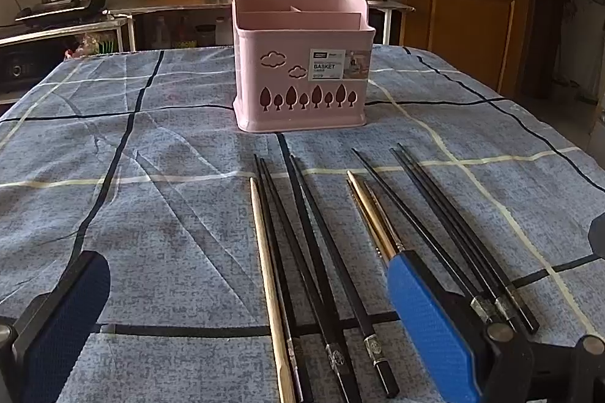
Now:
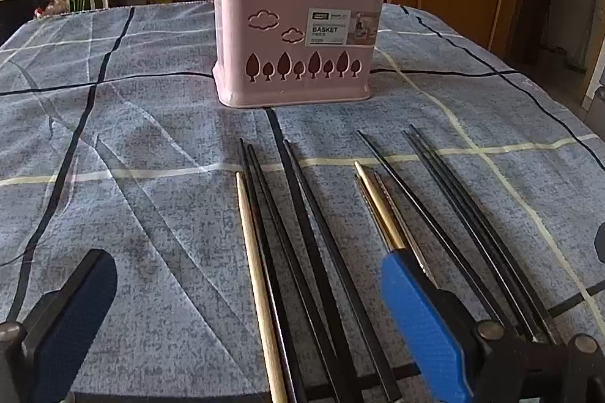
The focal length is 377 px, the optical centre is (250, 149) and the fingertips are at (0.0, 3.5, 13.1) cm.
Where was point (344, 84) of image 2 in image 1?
[342, 112]
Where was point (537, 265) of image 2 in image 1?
[503, 247]
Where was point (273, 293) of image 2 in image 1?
[275, 260]
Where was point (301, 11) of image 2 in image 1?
[304, 51]
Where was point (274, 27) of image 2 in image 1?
[282, 65]
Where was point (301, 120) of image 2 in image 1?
[305, 141]
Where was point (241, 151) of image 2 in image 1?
[254, 163]
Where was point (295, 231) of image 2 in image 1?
[295, 219]
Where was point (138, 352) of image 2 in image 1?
[168, 297]
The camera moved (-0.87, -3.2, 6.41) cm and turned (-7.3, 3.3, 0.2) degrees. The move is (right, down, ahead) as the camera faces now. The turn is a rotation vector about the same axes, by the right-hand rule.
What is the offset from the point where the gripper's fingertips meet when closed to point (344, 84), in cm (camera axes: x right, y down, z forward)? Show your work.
In image 1: (342, 112)
Lens distortion: small
Without the rotation = (342, 112) rotated by (7.3, -3.3, -0.2) degrees = (321, 63)
Shift in x = 321 - 344 = -23 px
Pixels from centre = 321 - 250 = 71 px
Depth = (focal length × move right - pixels from centre × move ahead) / shift = (377 × (-0.87) - 71 × 6.41) / (-23) = (-327.99 - 455.11) / (-23) = -783.1 / (-23) = 34.0 cm
Right of the camera ≈ 8.7 cm
Down from the camera ≈ -6.1 cm
From the fingertips = (right, down, depth) - fingertips = (8.7, -6.1, 34.0) - (0.0, 3.5, 13.1) = (8.7, -9.6, 20.9) cm
Between the fingers? no
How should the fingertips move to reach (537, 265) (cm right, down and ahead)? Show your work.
In image 1: (503, 247)
Lens distortion: too large to triangulate
Depth by eye ≈ 18.1 cm
Right of the camera ≈ 18.4 cm
Down from the camera ≈ 7.4 cm
From the fingertips = (right, down, depth) - fingertips = (18.4, 7.4, 18.1) - (0.0, 3.5, 13.1) = (18.4, 3.9, 5.0) cm
Between the fingers? no
